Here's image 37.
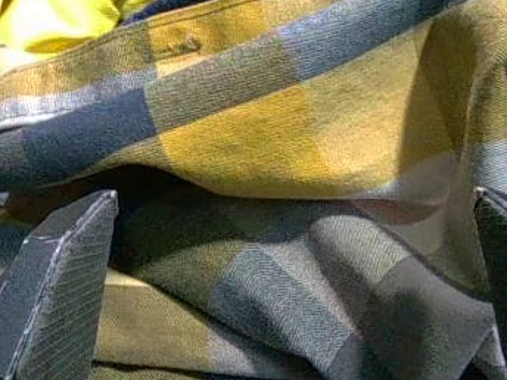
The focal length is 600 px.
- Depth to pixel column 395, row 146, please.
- About 145 mm
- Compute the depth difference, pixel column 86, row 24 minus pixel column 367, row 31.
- About 186 mm
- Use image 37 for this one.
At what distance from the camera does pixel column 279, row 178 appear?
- About 145 mm
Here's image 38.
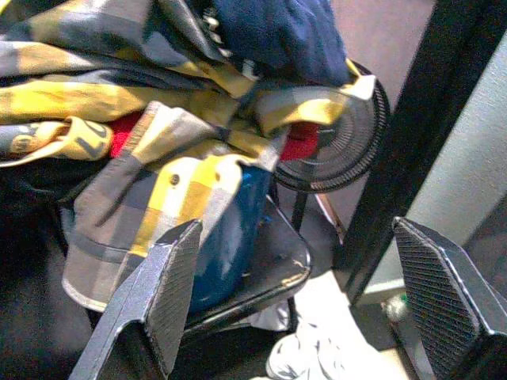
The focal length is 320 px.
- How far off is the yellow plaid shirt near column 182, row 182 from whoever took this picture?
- About 268 mm
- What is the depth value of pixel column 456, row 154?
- About 595 mm
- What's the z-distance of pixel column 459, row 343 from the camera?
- About 71 mm
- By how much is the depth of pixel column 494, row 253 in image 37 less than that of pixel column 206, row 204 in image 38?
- 168 mm
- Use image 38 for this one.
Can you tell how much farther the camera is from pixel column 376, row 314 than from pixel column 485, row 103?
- About 393 mm
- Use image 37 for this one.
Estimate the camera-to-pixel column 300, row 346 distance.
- About 149 mm
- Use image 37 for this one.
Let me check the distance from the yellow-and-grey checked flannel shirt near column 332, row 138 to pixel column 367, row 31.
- About 26 mm
